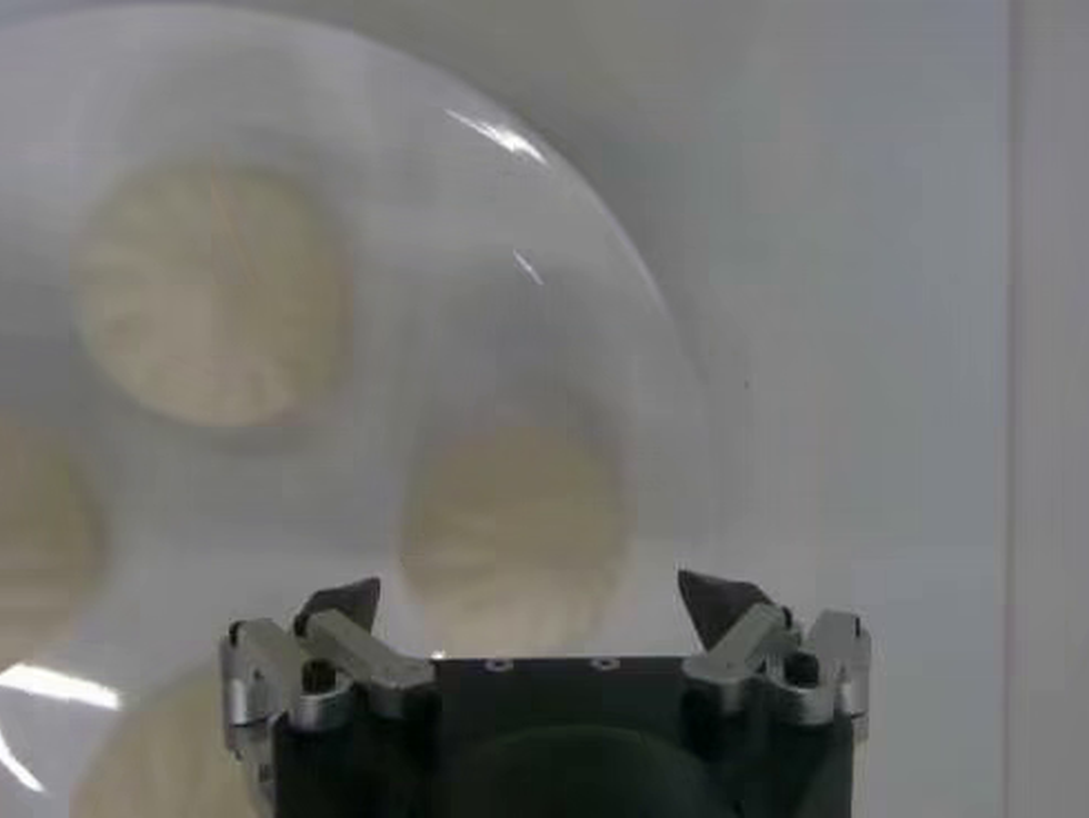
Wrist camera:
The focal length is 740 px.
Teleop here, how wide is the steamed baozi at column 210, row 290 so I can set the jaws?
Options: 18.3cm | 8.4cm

8.4cm

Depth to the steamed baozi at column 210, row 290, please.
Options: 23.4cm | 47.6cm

23.4cm

